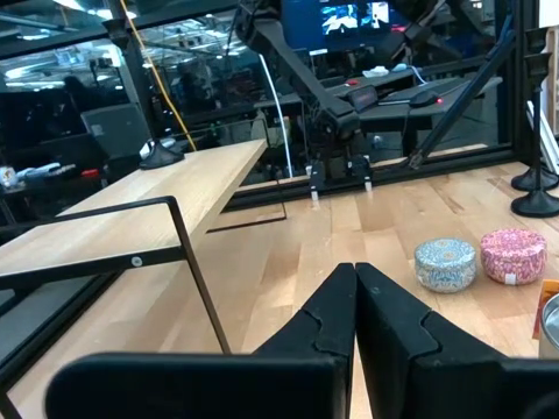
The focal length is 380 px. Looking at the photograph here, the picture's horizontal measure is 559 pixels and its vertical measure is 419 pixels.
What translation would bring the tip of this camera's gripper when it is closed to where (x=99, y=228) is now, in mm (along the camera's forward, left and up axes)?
(242, 180, 3)

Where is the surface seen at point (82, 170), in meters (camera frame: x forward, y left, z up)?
(2.280, 1.128, 0.224)

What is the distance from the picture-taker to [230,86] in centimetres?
284.7

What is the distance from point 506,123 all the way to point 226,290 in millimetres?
652

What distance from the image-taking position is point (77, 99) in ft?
10.041

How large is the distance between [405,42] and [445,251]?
0.341 meters

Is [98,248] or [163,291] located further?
[163,291]

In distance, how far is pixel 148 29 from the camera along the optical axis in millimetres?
2838

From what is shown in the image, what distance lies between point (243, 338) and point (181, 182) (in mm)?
198

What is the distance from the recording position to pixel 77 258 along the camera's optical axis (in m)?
0.292

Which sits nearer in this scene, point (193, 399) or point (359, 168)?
point (193, 399)

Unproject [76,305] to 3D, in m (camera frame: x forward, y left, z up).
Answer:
(0.548, 0.280, -0.133)

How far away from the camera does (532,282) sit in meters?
0.357

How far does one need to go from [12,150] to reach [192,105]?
1.400 meters

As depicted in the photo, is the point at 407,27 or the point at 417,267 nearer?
the point at 417,267

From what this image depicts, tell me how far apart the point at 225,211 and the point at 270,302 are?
39.9 centimetres

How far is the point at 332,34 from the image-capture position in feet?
4.244

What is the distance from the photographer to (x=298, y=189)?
2.597 ft

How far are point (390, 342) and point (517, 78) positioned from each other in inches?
31.32

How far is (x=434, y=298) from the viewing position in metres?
0.373

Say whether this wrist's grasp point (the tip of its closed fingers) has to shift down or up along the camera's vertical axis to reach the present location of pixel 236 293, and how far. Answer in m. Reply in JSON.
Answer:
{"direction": "down", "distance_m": 0.086}

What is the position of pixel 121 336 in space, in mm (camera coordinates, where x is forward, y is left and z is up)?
(455, 182, -149)

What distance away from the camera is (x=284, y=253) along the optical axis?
559 mm

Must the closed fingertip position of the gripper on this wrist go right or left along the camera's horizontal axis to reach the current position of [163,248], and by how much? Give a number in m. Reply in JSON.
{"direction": "left", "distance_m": 0.101}

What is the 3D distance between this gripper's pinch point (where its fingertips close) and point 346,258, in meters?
0.400

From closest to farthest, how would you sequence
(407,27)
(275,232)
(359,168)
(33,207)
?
(407,27), (275,232), (359,168), (33,207)

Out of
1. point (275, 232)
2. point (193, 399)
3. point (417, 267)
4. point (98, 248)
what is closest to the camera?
point (193, 399)
